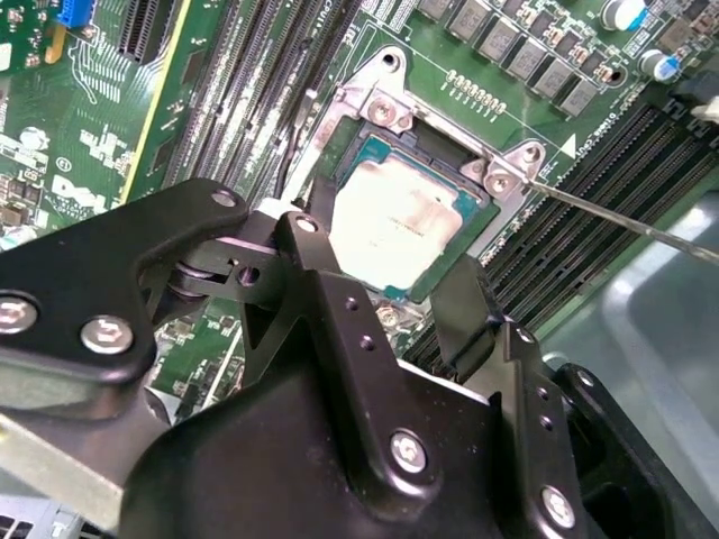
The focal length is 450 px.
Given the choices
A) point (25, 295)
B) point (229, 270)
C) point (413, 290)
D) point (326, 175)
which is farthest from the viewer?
point (413, 290)

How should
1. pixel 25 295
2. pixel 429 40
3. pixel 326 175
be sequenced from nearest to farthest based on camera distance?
pixel 25 295 → pixel 429 40 → pixel 326 175

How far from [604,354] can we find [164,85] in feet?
0.572

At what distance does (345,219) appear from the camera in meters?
0.159

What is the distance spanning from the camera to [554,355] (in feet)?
0.624

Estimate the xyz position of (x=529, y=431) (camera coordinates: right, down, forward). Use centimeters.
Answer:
(3.1, 3.0, 8.1)

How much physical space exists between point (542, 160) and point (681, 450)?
0.099m

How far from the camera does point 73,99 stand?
14.6 cm

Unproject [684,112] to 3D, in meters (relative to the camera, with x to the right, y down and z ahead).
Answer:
(0.096, -0.045, 0.130)

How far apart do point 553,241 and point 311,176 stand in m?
0.093

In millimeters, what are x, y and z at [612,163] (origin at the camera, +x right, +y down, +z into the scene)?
(87, -35, 151)

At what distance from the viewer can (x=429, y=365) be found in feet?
0.676

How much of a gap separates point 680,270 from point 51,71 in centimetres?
22.6

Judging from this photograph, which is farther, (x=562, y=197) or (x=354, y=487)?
(x=562, y=197)

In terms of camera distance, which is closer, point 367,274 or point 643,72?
point 643,72

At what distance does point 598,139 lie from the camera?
5.83 inches

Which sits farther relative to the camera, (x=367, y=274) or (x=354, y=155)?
(x=367, y=274)

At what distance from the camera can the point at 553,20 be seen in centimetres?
12.9

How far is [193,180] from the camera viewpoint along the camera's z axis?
10.7cm

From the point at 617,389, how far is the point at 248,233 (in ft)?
0.458

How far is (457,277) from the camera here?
0.151 m

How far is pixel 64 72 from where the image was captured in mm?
142

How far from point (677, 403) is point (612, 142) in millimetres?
86
